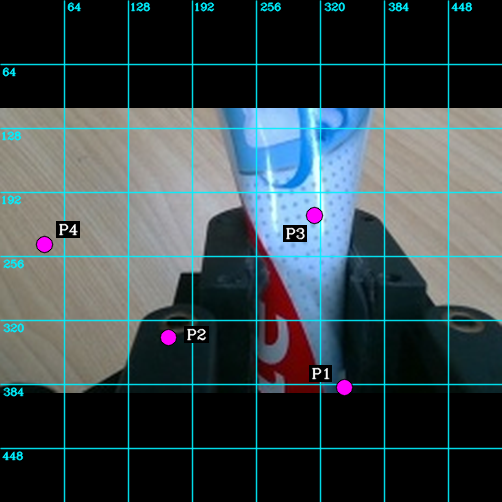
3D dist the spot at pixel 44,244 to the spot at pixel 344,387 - 10 inches
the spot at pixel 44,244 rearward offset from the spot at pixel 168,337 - 9 inches
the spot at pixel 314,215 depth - 3 inches
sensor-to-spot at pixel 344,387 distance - 3 inches
